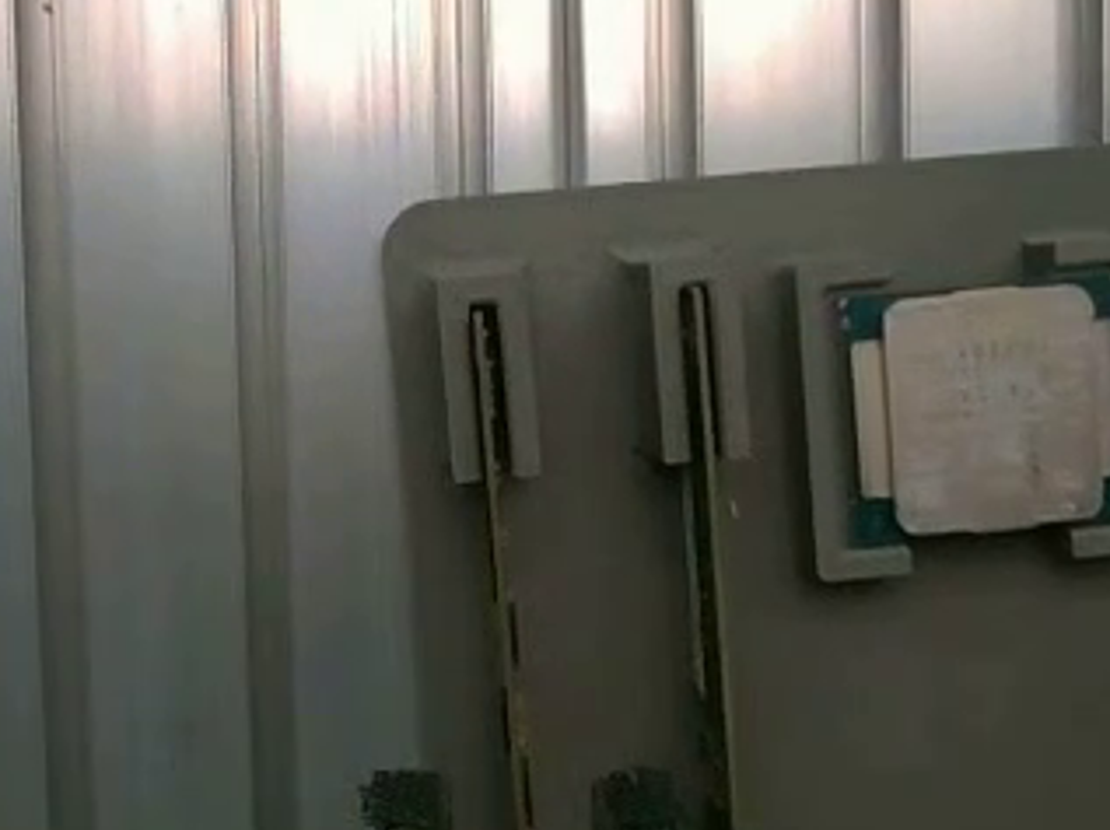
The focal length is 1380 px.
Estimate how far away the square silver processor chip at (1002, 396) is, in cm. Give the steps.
True span ~ 4.3 cm
Edge pixels: (997, 288), (1009, 529)
Span in the image = sqrt((1009 - 997)**2 + (529 - 288)**2) = 241 px
Distance = focal length * true span / span in the image = 1380 * 4.3 / 241 = 24.6 cm
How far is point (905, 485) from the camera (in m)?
0.246
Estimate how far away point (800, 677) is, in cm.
25.9
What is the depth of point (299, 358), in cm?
26.1
